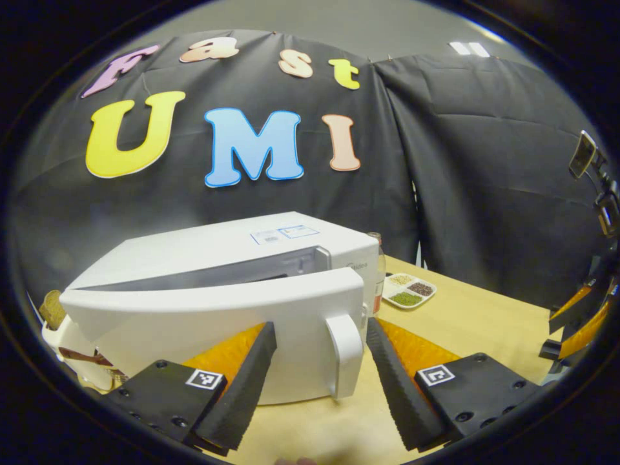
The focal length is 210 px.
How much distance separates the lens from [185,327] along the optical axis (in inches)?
4.46

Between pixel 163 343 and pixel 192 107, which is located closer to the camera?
pixel 163 343

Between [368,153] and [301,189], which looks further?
[368,153]

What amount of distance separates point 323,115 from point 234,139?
436 millimetres

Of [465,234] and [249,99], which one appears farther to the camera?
[465,234]

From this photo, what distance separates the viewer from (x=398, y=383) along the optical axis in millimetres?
61

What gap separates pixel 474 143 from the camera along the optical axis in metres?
0.692

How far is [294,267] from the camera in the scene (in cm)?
23.4

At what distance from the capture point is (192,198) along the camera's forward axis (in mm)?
577

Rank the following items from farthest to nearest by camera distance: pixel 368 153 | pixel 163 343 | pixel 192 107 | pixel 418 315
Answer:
pixel 368 153 > pixel 192 107 > pixel 418 315 > pixel 163 343

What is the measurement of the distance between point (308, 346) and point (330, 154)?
85.9 cm

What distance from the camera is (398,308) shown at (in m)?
0.482

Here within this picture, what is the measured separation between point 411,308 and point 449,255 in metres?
0.628

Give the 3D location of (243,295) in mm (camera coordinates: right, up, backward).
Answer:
(-47, -50, -133)

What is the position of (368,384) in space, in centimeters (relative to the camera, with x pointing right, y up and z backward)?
(10.0, -30.3, -25.7)

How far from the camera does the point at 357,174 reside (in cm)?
94.2

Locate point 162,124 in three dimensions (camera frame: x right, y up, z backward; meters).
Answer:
(-0.478, 0.396, -0.447)

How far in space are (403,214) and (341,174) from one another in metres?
0.442

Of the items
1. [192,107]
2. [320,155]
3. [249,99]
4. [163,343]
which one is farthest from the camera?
[320,155]

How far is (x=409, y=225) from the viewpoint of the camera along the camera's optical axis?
105.5 centimetres

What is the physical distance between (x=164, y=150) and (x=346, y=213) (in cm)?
78.6

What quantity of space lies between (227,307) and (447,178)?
111.0 cm

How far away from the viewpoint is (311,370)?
6.29 inches
